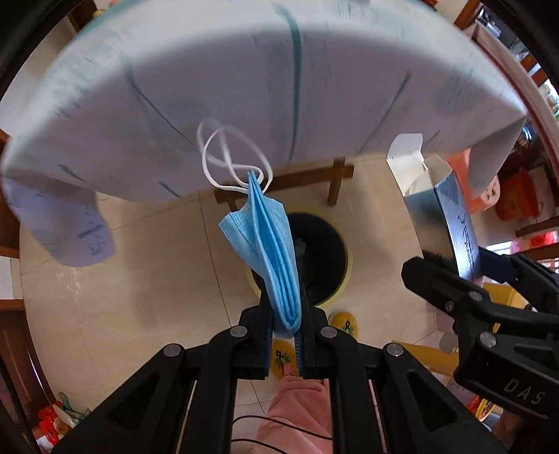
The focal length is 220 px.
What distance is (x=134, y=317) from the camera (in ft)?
2.108

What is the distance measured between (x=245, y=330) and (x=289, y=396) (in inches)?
21.21

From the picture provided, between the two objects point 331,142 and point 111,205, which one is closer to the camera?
point 331,142

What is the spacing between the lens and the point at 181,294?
67.1 cm

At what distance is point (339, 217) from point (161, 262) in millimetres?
657

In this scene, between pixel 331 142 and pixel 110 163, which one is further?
pixel 331 142

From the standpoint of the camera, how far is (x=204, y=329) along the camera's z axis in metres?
0.655

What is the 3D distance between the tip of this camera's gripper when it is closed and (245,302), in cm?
58.8

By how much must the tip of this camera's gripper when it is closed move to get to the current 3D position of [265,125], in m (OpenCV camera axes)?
(-0.010, -0.120, 0.019)

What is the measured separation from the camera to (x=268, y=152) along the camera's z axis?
0.633ft

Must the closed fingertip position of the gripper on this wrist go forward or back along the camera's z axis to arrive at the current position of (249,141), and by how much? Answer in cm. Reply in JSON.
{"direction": "forward", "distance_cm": 3.7}

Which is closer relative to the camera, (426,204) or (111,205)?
(426,204)

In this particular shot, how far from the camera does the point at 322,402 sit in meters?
0.419

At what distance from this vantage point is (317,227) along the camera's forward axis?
538 millimetres

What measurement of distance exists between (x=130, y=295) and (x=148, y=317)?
0.113m

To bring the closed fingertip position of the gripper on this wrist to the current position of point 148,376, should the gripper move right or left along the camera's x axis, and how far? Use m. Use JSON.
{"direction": "left", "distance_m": 0.039}

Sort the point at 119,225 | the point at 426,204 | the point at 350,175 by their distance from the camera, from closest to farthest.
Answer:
the point at 426,204 → the point at 350,175 → the point at 119,225

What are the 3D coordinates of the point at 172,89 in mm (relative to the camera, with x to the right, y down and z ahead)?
(-61, -84, 90)

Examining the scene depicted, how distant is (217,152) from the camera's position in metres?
0.171

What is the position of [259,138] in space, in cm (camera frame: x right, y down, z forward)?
(-1.6, -8.2, 16.6)

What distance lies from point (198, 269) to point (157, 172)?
56.9cm

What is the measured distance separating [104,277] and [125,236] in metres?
0.208

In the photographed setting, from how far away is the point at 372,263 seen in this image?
0.717 meters

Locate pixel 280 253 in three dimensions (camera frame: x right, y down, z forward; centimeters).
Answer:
(0.1, 0.7, 9.0)

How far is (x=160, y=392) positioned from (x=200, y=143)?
150 mm

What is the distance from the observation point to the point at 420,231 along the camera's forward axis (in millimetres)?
90

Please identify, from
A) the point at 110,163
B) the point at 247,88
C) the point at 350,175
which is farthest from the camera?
the point at 350,175
